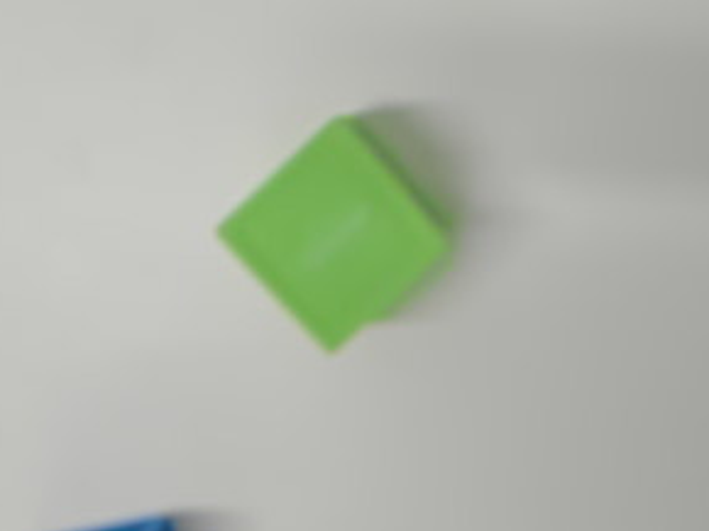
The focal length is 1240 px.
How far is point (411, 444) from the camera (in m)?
0.461
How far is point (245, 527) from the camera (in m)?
0.469
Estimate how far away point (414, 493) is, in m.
0.465
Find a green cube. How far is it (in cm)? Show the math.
Location: (341, 236)
Opposite edges: (279, 168), (403, 301)
Apparent size = √((403 − 279)² + (301 − 168)²) = 182 px
Physical size ≈ 5.7 cm
Distance from the camera = focal length × physical size ÷ apparent size = 1240 × 5.7 ÷ 182 = 38.8 cm
